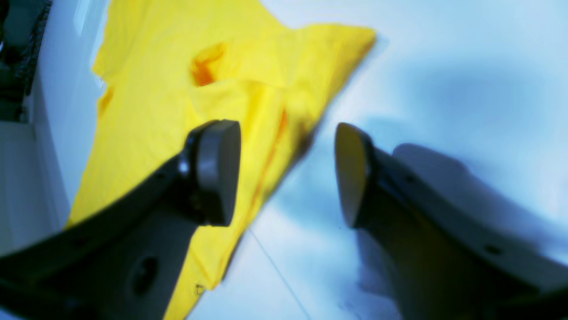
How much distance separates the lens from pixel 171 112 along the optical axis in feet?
0.987

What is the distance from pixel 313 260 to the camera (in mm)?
184

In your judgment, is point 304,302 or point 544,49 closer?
point 544,49

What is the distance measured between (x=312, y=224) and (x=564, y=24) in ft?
0.577

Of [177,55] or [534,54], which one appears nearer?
[534,54]

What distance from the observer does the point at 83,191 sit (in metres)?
0.471

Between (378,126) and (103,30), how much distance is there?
546mm

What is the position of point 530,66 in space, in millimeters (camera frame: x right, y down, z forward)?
(122, -46, 119)

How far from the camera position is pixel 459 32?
137 millimetres

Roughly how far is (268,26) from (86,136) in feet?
1.509

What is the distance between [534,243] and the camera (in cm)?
11.4

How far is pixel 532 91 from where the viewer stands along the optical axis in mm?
118

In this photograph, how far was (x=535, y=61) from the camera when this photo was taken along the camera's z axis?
0.387 ft

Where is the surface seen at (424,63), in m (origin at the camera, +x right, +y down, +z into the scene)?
(0.085, -0.059, 0.148)

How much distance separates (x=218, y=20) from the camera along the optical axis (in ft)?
0.865

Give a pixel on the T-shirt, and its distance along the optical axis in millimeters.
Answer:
(177, 89), 298 millimeters

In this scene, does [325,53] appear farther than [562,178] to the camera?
Yes

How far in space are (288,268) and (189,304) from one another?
145 mm
